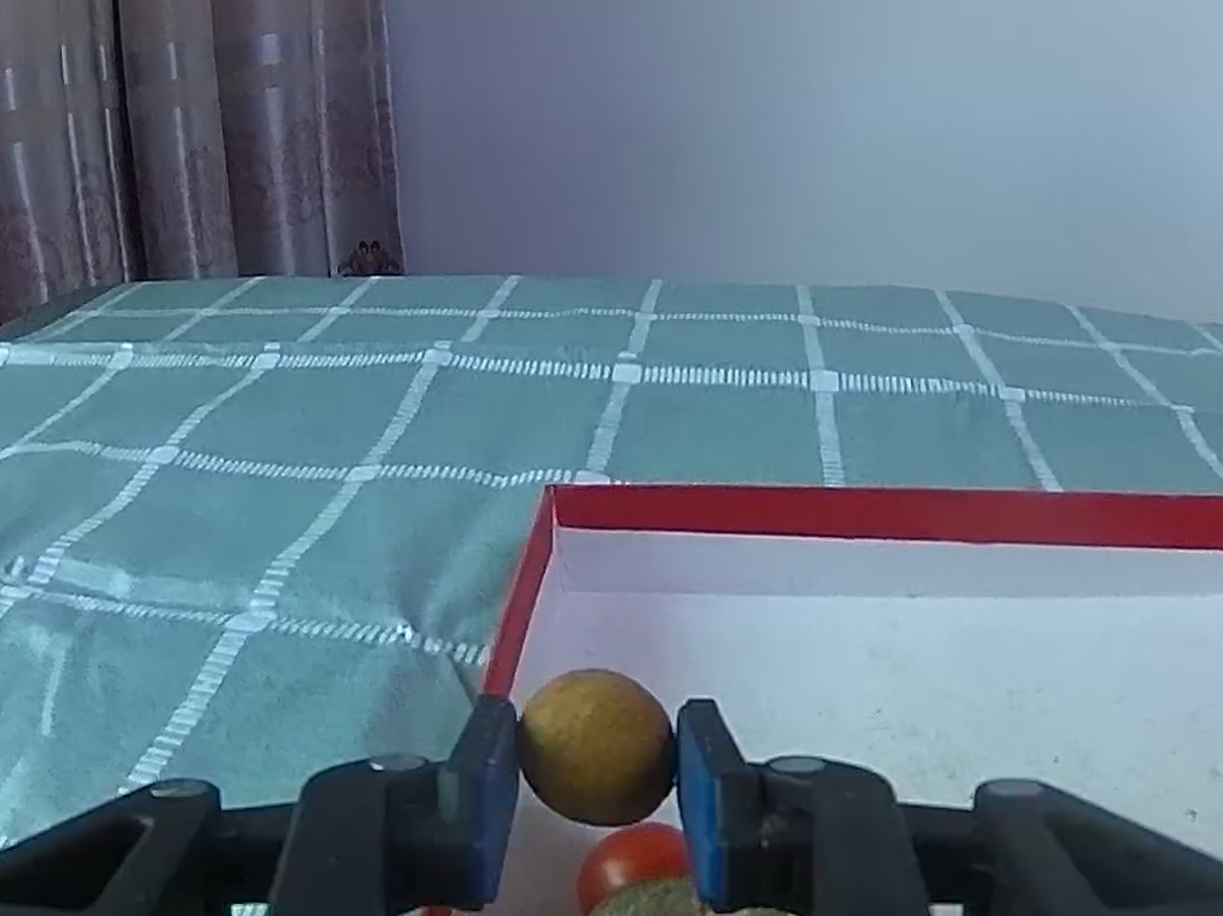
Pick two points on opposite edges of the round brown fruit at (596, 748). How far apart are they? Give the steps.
Physical span ≈ 2.2 cm
Edges: (596, 668), (596, 825)
Apparent span = 825 − 668 = 157 px
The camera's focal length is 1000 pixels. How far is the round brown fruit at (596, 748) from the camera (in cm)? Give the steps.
Depth = focal length × physical span / apparent span = 1000 × 2.2 / 157 = 14.0 cm
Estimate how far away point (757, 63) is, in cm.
105.7
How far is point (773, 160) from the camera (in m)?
1.099
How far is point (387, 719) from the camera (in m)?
0.248
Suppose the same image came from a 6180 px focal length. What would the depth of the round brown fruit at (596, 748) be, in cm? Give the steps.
Depth = focal length × physical span / apparent span = 6180 × 2.2 / 157 = 86.6 cm
